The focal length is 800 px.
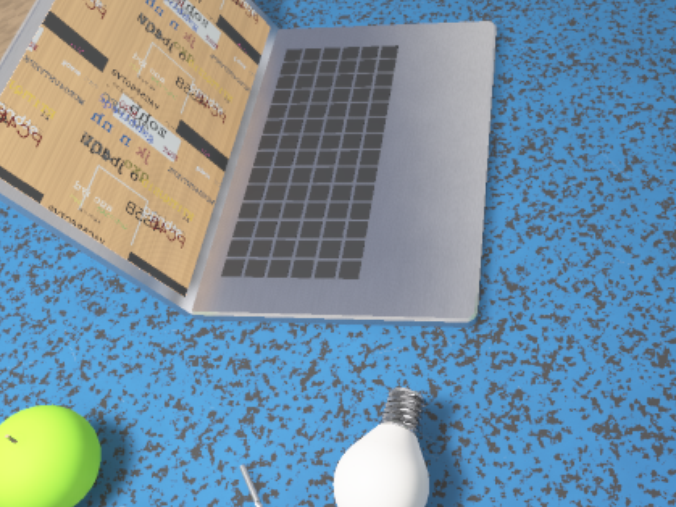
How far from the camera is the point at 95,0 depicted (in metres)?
0.628

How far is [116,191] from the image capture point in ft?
1.968

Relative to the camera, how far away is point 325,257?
0.630 metres

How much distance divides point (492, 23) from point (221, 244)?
0.333m

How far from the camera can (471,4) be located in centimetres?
78.7

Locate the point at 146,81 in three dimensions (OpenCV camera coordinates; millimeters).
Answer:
(-152, -138, 648)

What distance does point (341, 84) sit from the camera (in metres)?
0.739

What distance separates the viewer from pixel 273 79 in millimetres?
763

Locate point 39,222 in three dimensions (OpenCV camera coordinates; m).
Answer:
(-0.197, -0.022, 0.550)

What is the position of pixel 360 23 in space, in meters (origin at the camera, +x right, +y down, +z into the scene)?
(0.023, -0.234, 0.804)

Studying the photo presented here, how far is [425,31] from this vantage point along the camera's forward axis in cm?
76.0

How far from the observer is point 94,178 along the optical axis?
1.926 feet

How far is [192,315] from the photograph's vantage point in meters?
0.632
